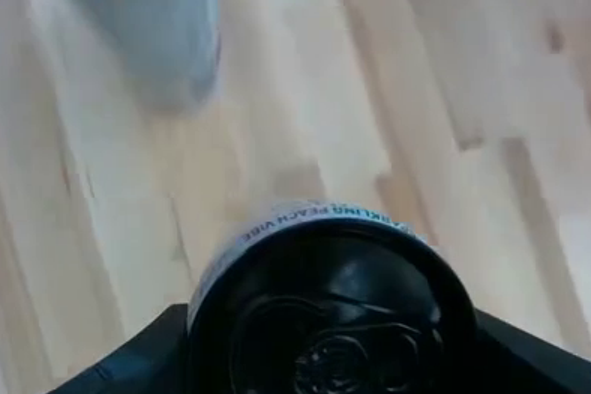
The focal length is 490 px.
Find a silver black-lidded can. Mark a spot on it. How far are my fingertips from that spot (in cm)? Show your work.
Where the fingertips would meet: at (340, 331), depth ≈ 10.9 cm
Silver black-lidded can: at (333, 312), depth ≈ 8.7 cm
Forward = object depth − fingertip depth = 8.7 − 10.9 = -2.2 cm
Right of the fingertips ≈ -0.3 cm
Down from the fingertips ≈ -0.7 cm
Distance = √(forward² + right² + down²) = √((-2.2)² + (-0.3)² + (-0.7)²) = 2.3 cm
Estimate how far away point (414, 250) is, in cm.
8.6
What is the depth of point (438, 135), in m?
0.297
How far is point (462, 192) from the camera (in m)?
0.296
